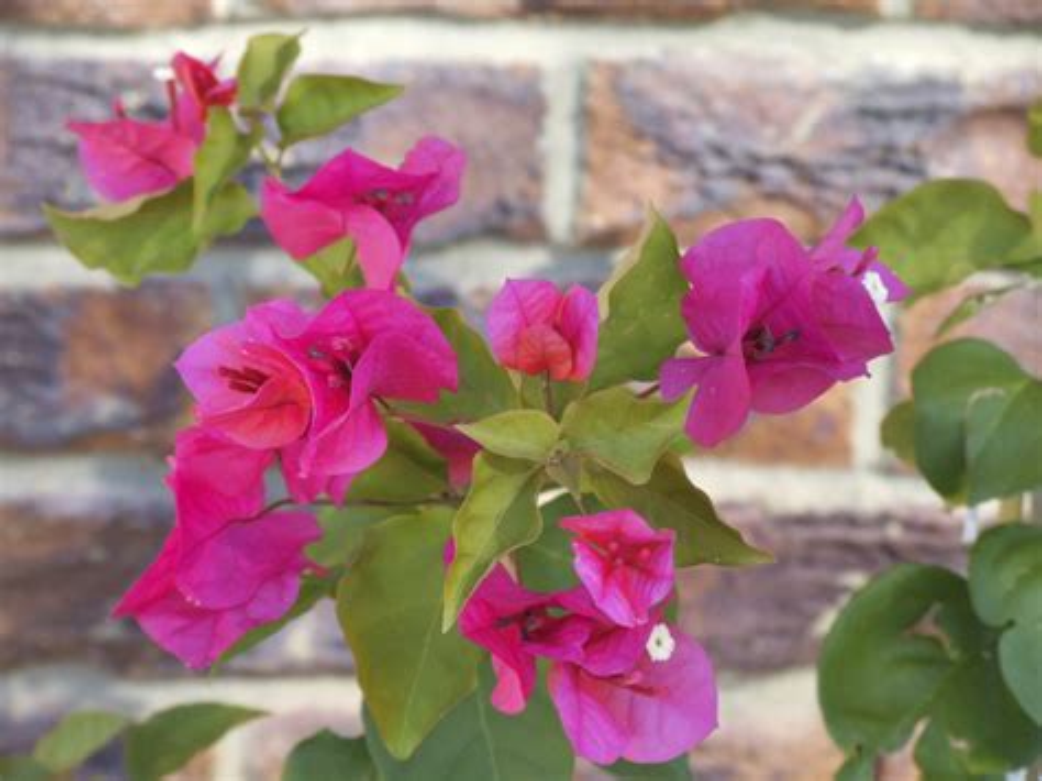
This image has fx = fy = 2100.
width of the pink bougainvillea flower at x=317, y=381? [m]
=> approximately 0.057 meters
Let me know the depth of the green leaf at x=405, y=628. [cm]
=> approximately 49.0 centimeters
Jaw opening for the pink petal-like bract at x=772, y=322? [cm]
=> approximately 5.9 centimeters
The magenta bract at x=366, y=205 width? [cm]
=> approximately 4.8 centimeters
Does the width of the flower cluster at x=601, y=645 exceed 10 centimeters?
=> no
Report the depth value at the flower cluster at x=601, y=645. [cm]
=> approximately 45.1 centimeters
